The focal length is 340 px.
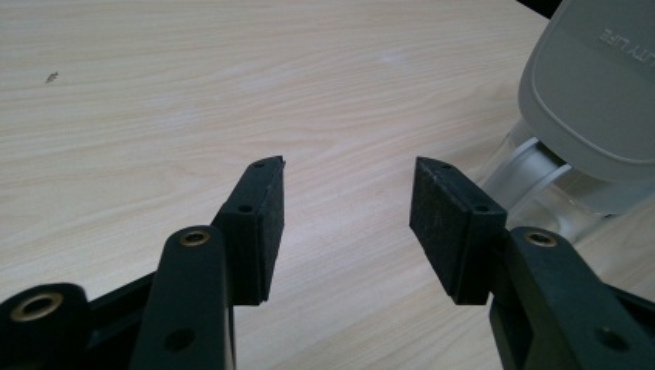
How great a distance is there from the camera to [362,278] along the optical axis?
20.3 centimetres

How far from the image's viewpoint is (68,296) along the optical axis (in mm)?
60

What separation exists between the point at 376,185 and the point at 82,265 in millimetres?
189

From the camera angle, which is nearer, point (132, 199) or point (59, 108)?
point (132, 199)

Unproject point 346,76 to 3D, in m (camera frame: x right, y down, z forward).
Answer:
(0.020, -0.112, 0.344)

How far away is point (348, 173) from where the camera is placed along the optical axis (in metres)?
0.257

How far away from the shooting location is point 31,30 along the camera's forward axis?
308mm

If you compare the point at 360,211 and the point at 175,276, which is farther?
the point at 360,211

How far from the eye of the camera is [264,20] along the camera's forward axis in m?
0.391

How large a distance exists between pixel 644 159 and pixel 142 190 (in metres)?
0.260

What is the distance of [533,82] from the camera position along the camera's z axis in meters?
0.156

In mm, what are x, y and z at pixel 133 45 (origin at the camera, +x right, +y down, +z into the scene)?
(-186, -134, 318)

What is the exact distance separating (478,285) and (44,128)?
29.1 centimetres

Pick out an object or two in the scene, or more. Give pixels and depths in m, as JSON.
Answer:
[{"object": "jar", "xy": [533, 185], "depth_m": 0.163}]

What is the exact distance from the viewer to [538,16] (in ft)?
1.854

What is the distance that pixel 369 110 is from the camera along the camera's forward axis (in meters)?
0.313

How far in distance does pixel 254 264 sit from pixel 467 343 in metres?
0.159

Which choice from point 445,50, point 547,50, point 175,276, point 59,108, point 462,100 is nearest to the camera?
point 175,276
